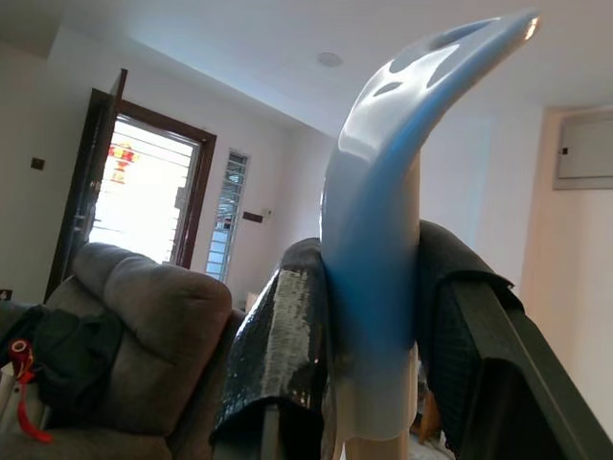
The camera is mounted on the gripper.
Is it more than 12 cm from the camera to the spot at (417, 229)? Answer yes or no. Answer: No.
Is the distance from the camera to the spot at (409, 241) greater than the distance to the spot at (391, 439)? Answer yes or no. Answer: No.
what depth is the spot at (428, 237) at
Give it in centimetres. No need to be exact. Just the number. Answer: 8
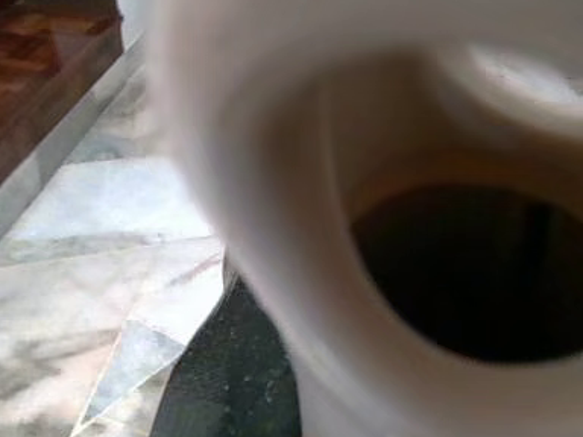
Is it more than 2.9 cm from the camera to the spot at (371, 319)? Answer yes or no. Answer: Yes.
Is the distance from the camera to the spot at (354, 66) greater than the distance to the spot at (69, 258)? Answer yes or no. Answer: No.
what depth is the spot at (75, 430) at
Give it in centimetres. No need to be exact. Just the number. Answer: 91
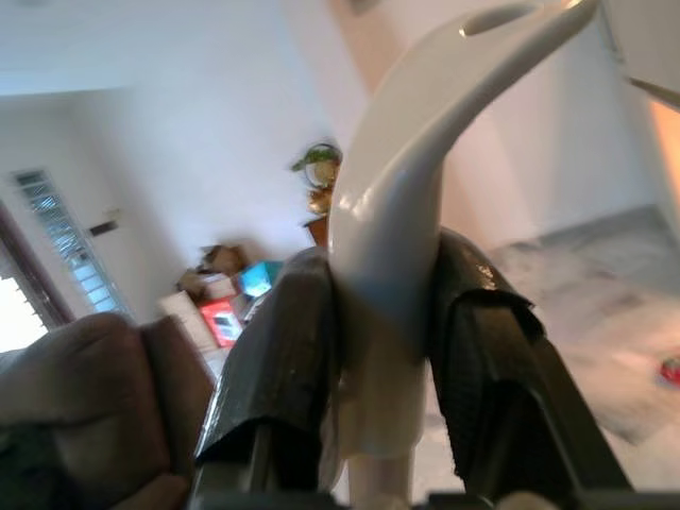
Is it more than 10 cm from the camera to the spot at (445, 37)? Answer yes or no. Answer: No.
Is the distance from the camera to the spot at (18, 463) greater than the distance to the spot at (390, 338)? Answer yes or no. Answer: Yes.
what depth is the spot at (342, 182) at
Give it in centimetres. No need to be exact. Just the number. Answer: 8
